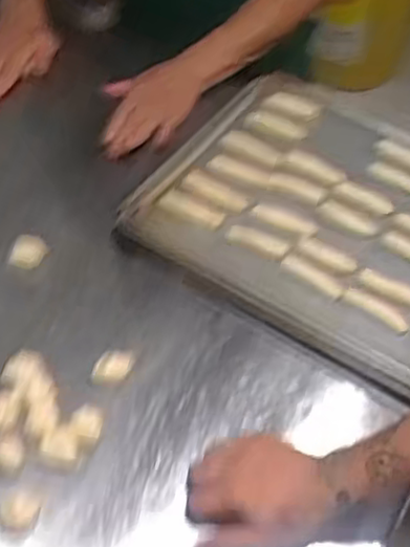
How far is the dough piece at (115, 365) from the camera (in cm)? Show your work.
Edges: (93, 367), (133, 367)
True size ~ 4.3 cm
Size in pixels = 133 - 93 = 40 px
Focal length ~ 750 px
Distance = focal length * true size / size in pixels = 750 * 4.3 / 40 = 80.6 cm
